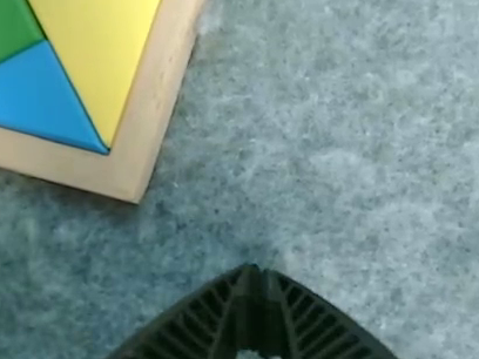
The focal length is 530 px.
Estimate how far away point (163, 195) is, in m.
0.135
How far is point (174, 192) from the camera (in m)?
0.135
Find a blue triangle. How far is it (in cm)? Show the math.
Position in the image: (26, 93)
Edge pixels: (18, 130), (42, 42)
Size in pixels = √((42 - 18)² + (130 - 42)²) = 91 px
Physical size ≈ 2.3 cm
Distance = focal length · physical size / size in pixels = 530 · 2.3 / 91 = 13.4 cm
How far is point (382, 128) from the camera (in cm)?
13.9
